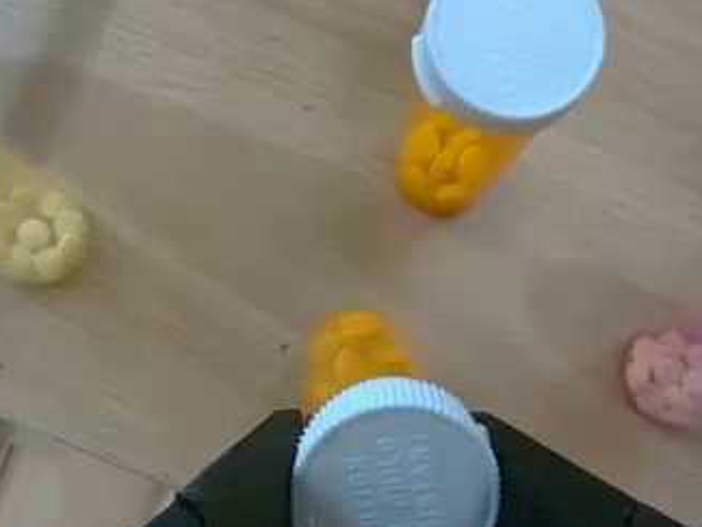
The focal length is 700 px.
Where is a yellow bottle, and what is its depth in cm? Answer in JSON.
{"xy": [510, 40], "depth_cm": 9.7}
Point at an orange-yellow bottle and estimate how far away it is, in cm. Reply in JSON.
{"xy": [356, 341], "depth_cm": 14.0}
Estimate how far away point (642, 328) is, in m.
0.15
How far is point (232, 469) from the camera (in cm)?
8.2
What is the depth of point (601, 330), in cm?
15.2
